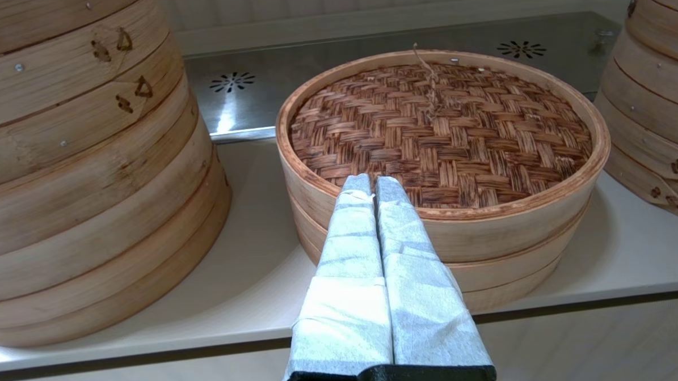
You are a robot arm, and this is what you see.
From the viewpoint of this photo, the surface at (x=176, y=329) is 12.3 inches away.
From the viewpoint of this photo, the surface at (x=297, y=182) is 10.7 inches away.
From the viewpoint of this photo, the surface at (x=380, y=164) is 10.9 inches away.
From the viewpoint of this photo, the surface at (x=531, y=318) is 12.2 inches away.
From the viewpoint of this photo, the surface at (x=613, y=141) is 14.8 inches away.
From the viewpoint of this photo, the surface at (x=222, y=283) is 13.4 inches away.
